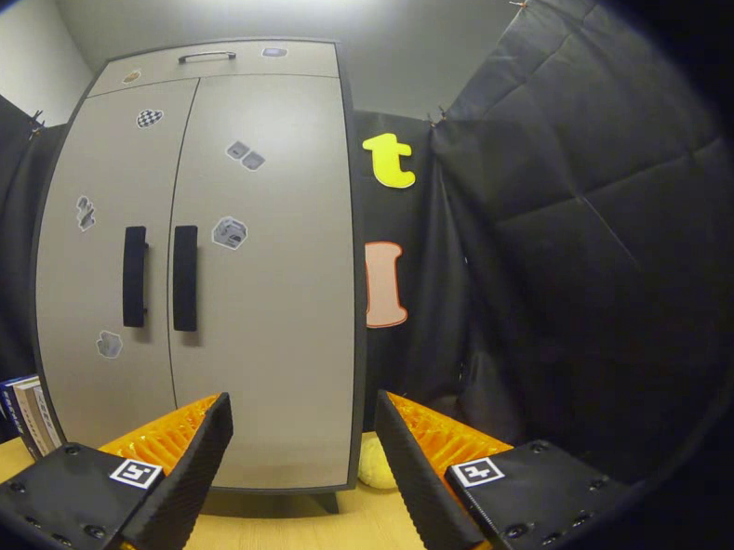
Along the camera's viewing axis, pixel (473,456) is 8.5 cm out.
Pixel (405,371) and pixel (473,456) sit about 105.3 cm from each other.
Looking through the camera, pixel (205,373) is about 32.6 cm away.
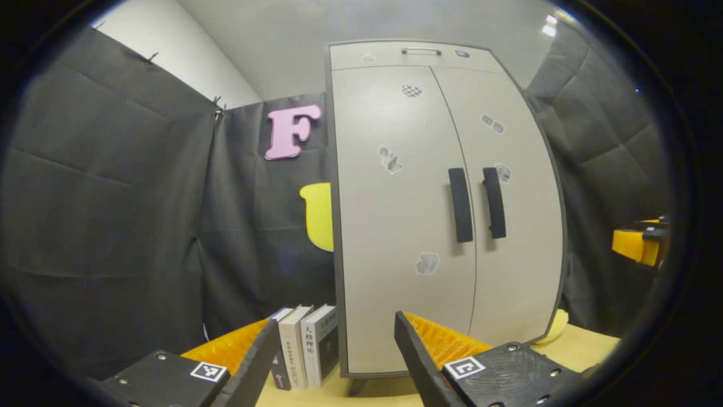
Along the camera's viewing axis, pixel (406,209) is 40.8 cm out.
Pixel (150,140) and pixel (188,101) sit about 35.9 cm from each other.
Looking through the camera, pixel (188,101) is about 74.2 cm away.
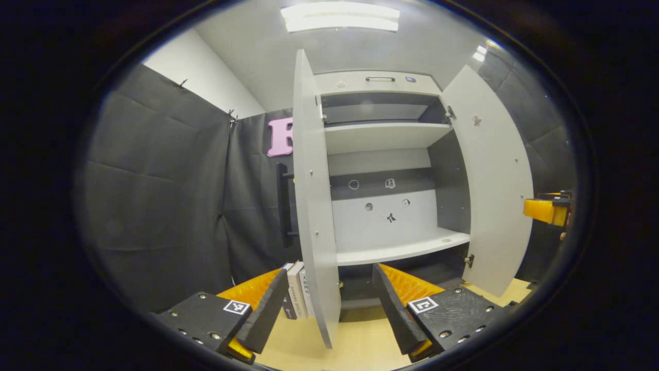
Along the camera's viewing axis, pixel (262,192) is 74.4 cm out.
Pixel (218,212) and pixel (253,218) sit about 22.7 cm from each other.
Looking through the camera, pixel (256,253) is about 70.4 cm away.
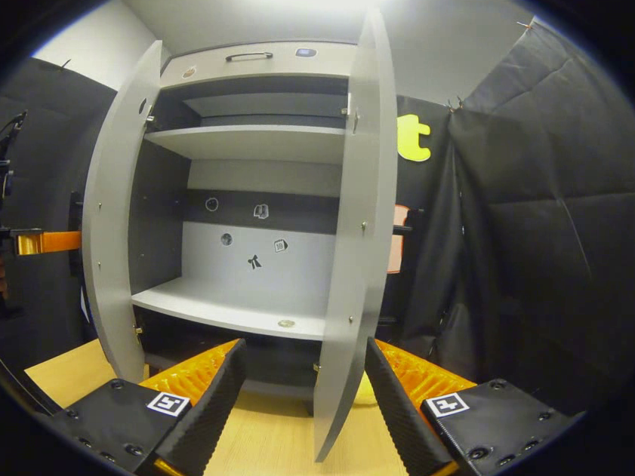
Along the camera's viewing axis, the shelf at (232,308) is 55.0 cm out.
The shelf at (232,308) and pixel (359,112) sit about 54.0 cm from each other.
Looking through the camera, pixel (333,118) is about 67.3 cm away.
